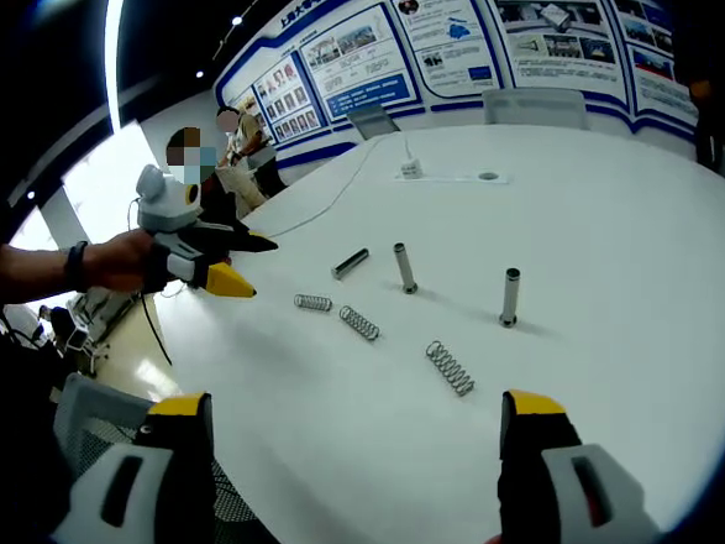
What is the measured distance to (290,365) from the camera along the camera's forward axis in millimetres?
253

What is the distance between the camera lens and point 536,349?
6.90 inches

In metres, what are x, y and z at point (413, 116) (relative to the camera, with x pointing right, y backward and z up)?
(0.470, -2.061, 1.426)

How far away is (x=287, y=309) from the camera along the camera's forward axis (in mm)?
329

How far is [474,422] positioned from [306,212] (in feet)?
1.798

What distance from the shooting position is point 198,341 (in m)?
0.339

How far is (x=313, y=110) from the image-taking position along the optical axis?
2.636m

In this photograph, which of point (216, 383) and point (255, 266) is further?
point (255, 266)

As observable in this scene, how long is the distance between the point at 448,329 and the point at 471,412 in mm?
84

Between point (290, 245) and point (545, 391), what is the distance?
0.455 m

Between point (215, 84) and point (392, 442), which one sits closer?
point (392, 442)

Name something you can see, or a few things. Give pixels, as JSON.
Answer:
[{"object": "white table", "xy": [625, 215]}]

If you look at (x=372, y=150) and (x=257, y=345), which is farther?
(x=372, y=150)

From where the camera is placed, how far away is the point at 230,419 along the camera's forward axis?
21.3cm

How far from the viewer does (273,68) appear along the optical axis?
7.931 feet

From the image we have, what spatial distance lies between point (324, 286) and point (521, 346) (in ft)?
0.815

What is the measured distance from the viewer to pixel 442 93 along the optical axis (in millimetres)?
1734

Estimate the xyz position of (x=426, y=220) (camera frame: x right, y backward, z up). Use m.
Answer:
(0.099, -0.388, 0.079)
